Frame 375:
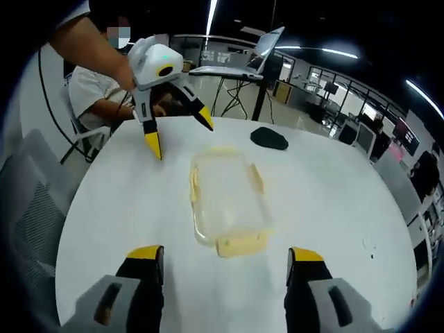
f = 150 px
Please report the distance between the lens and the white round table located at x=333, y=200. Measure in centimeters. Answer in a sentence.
The camera is 25.5 cm from the white round table located at x=333, y=200.
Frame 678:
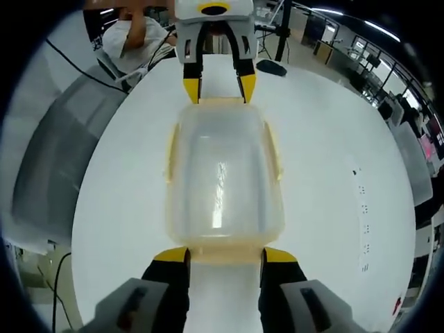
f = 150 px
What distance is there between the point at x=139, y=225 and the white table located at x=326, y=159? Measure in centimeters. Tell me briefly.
Just about 34.8 cm.
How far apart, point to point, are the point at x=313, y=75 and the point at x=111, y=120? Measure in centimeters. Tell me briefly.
About 74.0 cm, straight-line.
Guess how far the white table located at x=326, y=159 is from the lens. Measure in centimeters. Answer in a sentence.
It's roughly 23.5 cm from the lens.
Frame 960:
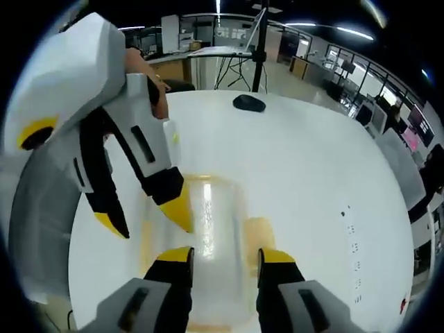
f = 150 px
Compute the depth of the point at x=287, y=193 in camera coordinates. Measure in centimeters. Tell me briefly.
25.4 cm from the camera.
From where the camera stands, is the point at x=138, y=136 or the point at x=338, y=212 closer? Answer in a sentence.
It looks like the point at x=138, y=136 is nearer.
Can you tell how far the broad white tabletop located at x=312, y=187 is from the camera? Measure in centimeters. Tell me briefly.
26.4 cm.
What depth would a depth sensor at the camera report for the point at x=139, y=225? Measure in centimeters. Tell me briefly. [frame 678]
Roughly 18.2 cm from the viewpoint.
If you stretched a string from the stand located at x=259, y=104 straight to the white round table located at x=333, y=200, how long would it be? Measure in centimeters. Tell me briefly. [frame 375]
Best guess: 62.1 cm.
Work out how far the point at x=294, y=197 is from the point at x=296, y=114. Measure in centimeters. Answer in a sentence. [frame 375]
It's about 391.1 cm.
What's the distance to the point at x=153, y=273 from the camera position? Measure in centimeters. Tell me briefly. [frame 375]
Close to 6.5 cm.
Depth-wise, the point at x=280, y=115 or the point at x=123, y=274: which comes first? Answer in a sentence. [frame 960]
It looks like the point at x=123, y=274 is nearer.
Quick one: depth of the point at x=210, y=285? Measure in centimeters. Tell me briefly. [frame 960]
Looks like 16.3 cm.
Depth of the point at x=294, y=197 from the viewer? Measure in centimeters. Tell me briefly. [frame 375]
24.6 cm.
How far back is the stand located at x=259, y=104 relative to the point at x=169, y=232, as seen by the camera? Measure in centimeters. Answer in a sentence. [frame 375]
My estimate is 52.1 cm.
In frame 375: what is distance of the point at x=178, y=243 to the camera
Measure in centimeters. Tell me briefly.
Maybe 16.2 cm.
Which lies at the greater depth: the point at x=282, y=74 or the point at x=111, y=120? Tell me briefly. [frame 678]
the point at x=282, y=74
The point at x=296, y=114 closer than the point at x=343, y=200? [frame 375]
No
